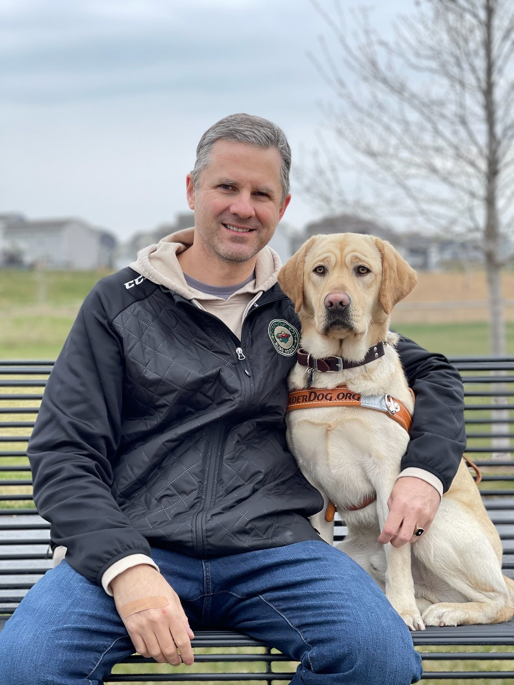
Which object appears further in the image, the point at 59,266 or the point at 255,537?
the point at 59,266

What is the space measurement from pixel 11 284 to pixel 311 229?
94.1ft

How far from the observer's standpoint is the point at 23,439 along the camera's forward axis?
3094 mm

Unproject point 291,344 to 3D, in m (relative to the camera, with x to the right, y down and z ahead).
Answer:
(0.13, 0.01, 2.58)

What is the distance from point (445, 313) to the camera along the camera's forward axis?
2175 cm

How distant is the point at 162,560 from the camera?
2.16 meters

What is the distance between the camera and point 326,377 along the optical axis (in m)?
2.59

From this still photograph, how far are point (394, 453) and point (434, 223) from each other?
14.4 feet

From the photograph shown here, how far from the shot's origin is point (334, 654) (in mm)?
1885

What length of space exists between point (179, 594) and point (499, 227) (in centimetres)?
520

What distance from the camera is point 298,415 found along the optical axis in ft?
8.27

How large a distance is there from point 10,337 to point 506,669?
19.3m

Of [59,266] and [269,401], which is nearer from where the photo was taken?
[269,401]

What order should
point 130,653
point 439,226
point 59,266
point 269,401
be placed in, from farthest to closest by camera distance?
point 59,266 > point 439,226 > point 269,401 > point 130,653

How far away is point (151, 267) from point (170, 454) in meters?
0.64

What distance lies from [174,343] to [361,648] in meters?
1.08

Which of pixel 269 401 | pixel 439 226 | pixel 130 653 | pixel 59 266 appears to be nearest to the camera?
pixel 130 653

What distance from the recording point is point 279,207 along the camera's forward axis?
263 cm

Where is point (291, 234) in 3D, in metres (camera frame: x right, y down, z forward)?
(0.51, -1.56, 10.16)

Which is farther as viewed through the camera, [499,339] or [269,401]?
[499,339]

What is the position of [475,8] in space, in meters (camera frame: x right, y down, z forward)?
(1.82, -2.78, 5.84)

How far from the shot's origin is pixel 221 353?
2.34 metres

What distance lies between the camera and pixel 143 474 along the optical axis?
225 centimetres
